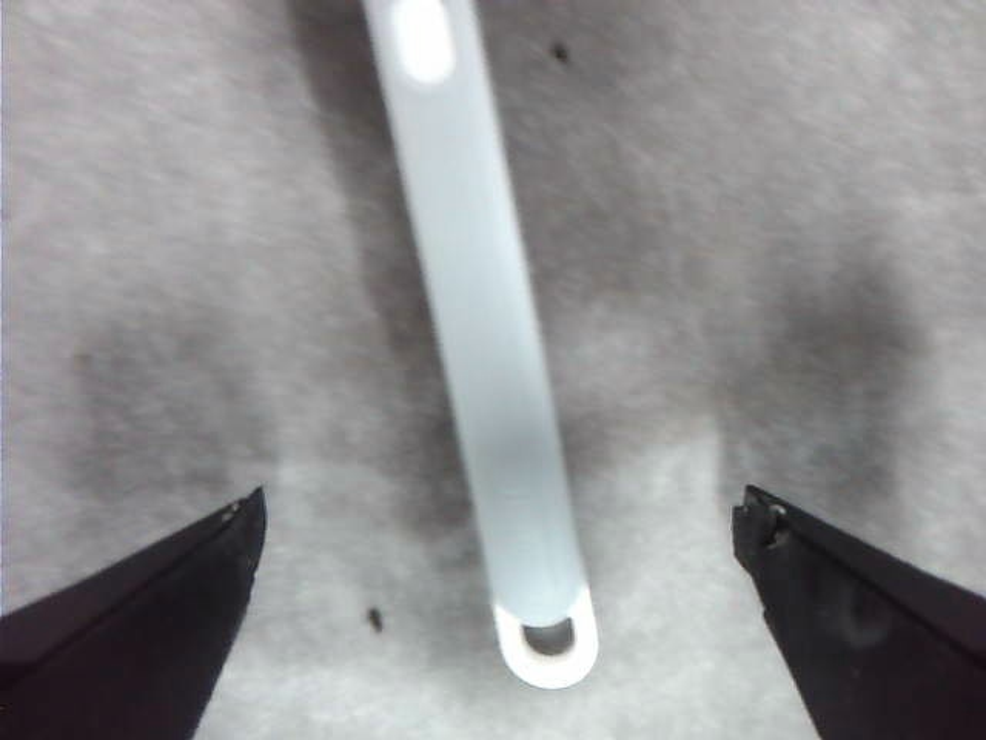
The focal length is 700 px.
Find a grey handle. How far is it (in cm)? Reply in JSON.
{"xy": [470, 324], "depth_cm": 13.0}
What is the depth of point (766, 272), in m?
0.145
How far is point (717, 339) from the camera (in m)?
0.145
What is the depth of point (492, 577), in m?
0.141
